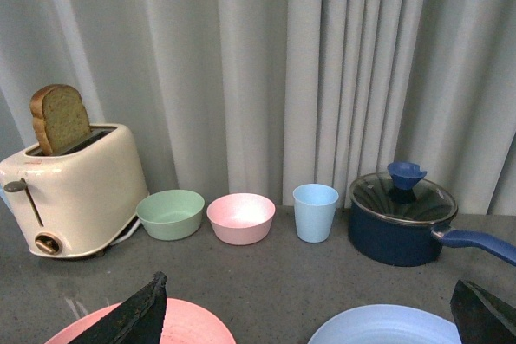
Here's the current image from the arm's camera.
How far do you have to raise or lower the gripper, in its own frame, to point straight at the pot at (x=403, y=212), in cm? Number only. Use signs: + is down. 18.6
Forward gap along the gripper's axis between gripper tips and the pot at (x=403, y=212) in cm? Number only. 36.7
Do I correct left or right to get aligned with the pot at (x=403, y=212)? right
